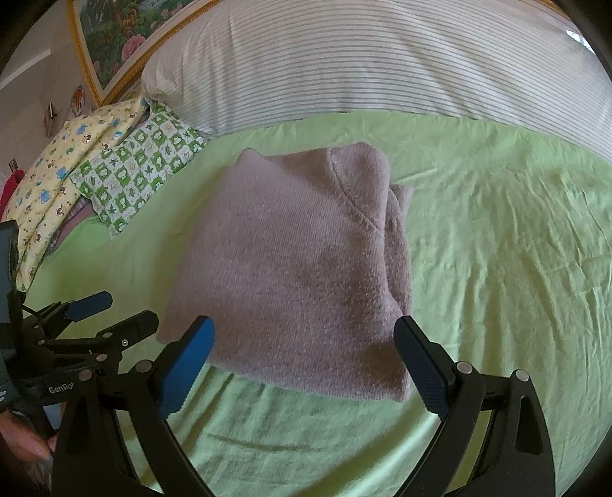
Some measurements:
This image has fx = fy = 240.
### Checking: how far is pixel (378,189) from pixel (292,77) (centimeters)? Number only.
33

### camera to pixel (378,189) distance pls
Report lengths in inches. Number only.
8

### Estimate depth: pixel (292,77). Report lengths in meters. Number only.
0.36

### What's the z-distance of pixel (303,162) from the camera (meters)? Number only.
0.29

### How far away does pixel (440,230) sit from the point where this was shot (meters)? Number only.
0.24

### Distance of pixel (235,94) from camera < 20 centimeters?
no

